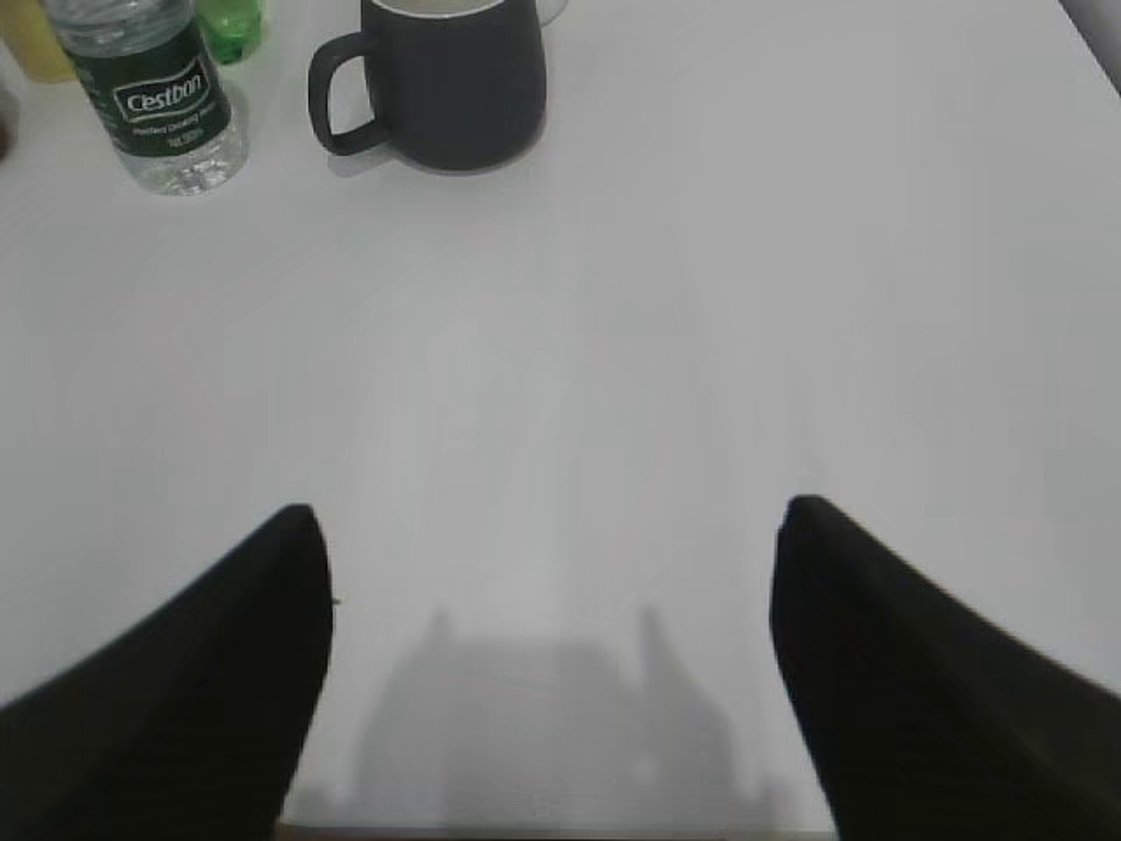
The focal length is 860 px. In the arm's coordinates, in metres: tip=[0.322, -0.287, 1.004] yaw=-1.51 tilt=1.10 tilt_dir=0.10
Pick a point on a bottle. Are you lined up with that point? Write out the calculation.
Bottle: at (146, 70)
Where the gripper would land if lowered vertically: (600, 834)
Offset right in the image ≈ -0.174 m
Offset up in the image ≈ 0.281 m
Image right, in the arm's axes = (cos(yaw), sin(yaw)) = (cos(-1.51), sin(-1.51)) = (0.061, -0.998)
Image up, in the arm's axes = (-sin(yaw), cos(yaw)) = (0.998, 0.061)
Move = offset right · image right + offset up · image up = -0.174 · (0.061, -0.998) + 0.281 · (0.998, 0.061) = (0.270, 0.191) m
Target = tip + move = (0.322, -0.287) + (0.270, 0.191) = (0.592, -0.096) m
Distance to move = √(0.270² + 0.191²) = 0.331 m
Lined up (within 0.02 m)? 0.331 ≥ 0.02, so no
